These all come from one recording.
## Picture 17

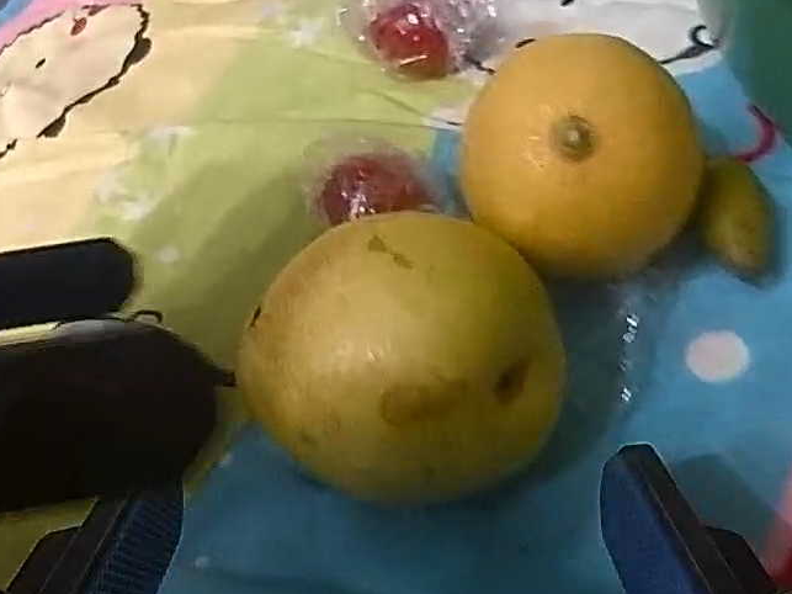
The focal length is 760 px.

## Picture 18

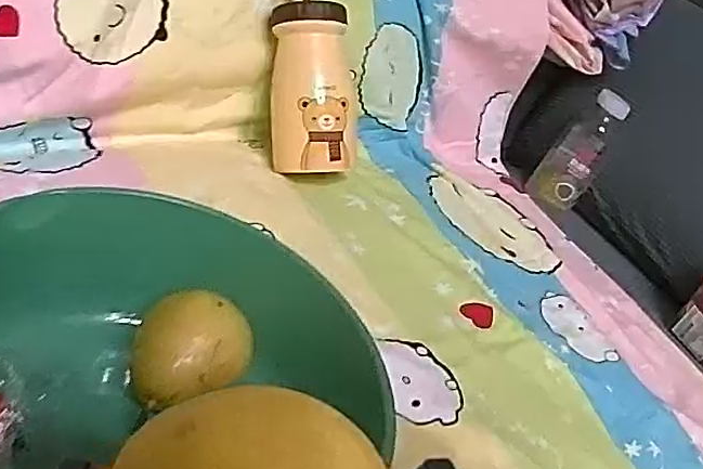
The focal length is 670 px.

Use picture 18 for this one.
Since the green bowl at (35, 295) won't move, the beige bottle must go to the left in the image to meet it.
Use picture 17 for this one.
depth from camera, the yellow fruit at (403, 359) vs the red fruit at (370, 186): closer
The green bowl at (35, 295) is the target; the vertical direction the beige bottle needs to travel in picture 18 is down.
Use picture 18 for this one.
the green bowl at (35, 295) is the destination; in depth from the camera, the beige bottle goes closer
